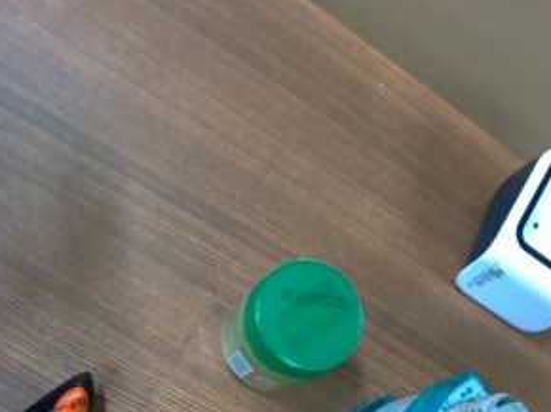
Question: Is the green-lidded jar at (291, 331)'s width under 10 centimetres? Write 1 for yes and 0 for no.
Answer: 1

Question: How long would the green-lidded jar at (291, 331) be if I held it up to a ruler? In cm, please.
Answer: 9.3

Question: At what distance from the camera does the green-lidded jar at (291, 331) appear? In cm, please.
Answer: 34.1

